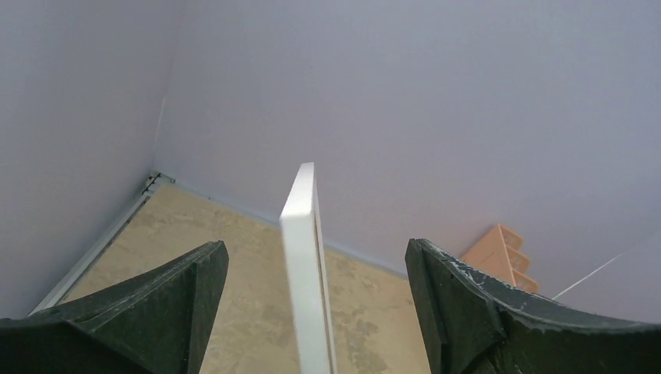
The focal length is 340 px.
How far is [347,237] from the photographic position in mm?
913

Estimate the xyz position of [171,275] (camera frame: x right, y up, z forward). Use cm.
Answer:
(-4.9, -2.5, 9.9)

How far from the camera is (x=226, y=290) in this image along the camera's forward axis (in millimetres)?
686

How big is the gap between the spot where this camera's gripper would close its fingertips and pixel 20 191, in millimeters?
453

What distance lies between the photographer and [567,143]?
0.719 metres

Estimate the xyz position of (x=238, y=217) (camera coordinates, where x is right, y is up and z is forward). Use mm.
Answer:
(-245, -69, 841)

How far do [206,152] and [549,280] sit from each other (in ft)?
3.293

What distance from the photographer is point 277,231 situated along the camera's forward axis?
87.0 cm

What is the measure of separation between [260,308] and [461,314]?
25.93 inches

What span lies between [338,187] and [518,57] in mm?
460

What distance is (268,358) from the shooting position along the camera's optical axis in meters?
0.626

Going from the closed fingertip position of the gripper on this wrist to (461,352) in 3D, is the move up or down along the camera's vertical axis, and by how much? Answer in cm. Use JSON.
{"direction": "down", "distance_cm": 2.1}

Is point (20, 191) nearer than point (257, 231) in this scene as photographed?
Yes

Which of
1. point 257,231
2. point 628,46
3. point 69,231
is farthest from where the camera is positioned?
point 257,231

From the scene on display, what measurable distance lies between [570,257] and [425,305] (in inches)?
39.20

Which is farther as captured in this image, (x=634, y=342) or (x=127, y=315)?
(x=127, y=315)

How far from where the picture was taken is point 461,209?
83.5cm

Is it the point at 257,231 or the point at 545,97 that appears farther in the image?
the point at 257,231

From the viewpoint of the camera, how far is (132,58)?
51.7cm

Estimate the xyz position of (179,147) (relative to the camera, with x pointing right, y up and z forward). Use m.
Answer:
(-0.368, 0.101, 0.788)

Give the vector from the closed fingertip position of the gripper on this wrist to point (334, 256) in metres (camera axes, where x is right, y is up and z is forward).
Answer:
(0.006, -0.152, 0.748)

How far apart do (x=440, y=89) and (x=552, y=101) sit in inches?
8.93

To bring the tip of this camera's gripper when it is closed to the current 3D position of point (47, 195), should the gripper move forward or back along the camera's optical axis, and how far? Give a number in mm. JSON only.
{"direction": "forward", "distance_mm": 311}

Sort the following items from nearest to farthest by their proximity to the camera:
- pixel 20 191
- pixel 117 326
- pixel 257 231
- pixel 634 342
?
pixel 634 342, pixel 117 326, pixel 20 191, pixel 257 231

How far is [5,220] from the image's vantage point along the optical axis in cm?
40.0

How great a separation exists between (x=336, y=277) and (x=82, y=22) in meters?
0.686

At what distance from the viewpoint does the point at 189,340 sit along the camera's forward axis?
0.354ft
